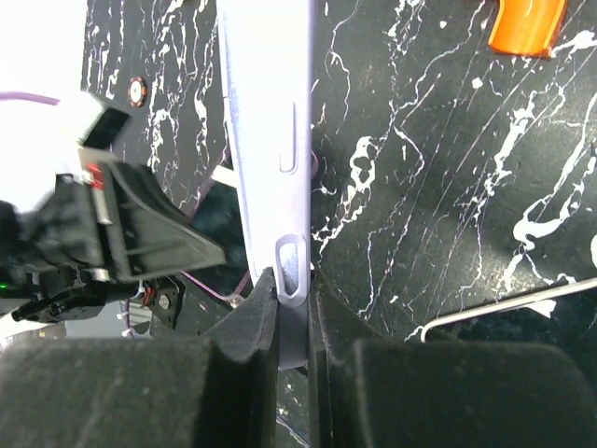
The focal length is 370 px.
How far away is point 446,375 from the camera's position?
0.032 metres

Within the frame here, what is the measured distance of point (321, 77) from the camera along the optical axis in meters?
0.312

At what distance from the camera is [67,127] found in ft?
0.983

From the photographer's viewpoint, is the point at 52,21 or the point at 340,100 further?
the point at 52,21

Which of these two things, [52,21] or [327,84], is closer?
[327,84]

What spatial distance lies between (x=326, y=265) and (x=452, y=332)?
11.8cm

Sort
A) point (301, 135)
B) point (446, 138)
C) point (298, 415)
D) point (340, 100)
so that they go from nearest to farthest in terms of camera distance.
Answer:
point (301, 135)
point (446, 138)
point (340, 100)
point (298, 415)

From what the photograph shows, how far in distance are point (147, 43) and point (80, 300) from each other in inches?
12.96

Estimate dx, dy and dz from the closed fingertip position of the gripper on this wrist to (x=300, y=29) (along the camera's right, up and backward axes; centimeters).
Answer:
(0.2, 7.4, 5.1)

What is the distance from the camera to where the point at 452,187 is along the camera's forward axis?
10.02 inches

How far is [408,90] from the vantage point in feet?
0.877

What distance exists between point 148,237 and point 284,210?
8.81 inches

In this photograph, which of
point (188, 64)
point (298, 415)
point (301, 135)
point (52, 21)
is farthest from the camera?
point (52, 21)

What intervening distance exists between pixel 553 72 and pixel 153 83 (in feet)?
1.414

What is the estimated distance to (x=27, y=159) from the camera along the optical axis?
627mm

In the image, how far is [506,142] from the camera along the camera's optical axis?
0.761ft

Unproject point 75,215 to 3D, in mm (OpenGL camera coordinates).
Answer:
(-187, 10, -302)

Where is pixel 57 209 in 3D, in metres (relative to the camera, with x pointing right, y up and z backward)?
(-0.206, 0.015, -0.308)

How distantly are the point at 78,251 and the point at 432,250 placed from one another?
11.36 inches

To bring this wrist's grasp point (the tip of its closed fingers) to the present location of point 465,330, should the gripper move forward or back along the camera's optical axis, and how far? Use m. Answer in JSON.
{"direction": "forward", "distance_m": 0.100}

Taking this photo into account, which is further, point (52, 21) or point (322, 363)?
point (52, 21)

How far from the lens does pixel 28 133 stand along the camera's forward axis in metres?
0.610

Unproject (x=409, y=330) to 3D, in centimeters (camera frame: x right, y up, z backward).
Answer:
(8.7, -8.0, -28.4)

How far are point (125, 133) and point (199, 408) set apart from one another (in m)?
0.561

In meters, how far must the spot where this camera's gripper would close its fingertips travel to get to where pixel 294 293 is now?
0.031

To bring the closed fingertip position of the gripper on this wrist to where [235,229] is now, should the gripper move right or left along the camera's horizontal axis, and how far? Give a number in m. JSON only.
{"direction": "left", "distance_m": 0.052}

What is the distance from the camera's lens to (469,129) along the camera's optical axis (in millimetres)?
244
